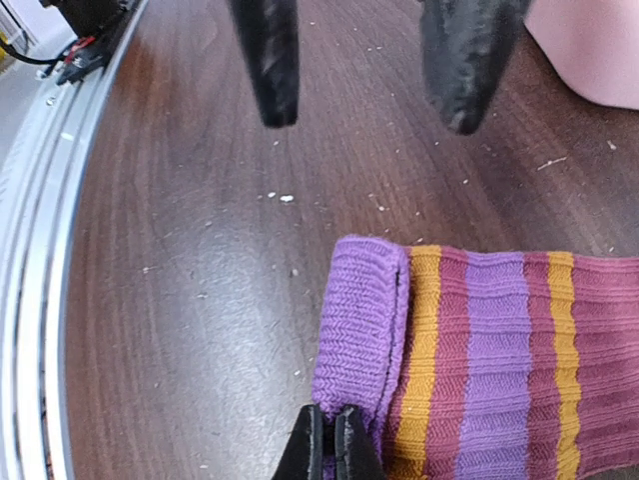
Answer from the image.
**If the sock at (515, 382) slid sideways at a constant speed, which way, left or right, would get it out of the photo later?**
Left.

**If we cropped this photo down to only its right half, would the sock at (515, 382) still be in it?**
Yes.

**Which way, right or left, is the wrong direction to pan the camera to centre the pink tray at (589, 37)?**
Left.

